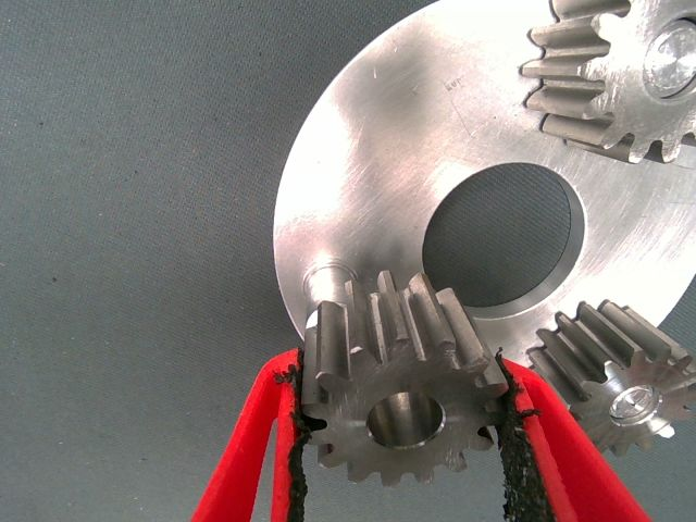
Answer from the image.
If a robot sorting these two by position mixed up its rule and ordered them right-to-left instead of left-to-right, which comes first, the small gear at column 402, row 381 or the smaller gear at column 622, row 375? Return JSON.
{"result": "the smaller gear"}
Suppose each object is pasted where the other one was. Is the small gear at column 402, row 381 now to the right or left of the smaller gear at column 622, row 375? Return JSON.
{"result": "right"}
